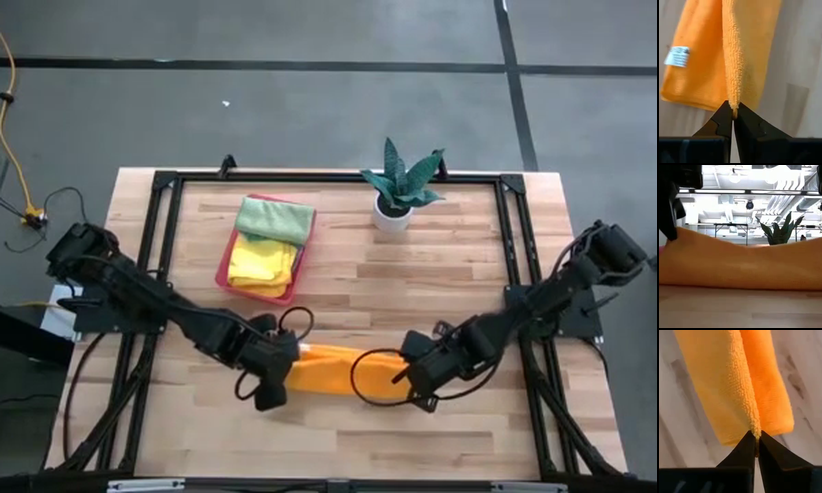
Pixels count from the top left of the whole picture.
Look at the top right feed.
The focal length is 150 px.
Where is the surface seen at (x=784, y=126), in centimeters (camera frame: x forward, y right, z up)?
(19.7, 5.6, -5.9)

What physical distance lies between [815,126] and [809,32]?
129 millimetres

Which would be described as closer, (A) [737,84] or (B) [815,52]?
(A) [737,84]

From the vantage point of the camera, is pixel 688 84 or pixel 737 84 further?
pixel 688 84

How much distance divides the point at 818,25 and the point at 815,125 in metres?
0.140

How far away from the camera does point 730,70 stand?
4.52 inches

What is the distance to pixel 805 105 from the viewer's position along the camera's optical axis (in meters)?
0.208

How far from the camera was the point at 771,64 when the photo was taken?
198 mm

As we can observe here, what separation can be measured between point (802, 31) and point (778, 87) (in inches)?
3.41

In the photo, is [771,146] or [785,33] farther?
[785,33]

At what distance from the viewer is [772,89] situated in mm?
196

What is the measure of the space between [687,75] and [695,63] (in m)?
0.015

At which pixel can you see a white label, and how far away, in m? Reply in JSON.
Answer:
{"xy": [677, 56], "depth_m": 0.145}

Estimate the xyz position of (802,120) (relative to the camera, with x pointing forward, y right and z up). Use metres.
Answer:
(0.205, 0.081, -0.052)

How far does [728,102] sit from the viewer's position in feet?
0.325

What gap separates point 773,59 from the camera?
0.199m

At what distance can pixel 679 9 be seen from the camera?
0.554 ft

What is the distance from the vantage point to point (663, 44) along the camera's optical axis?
6.34 inches
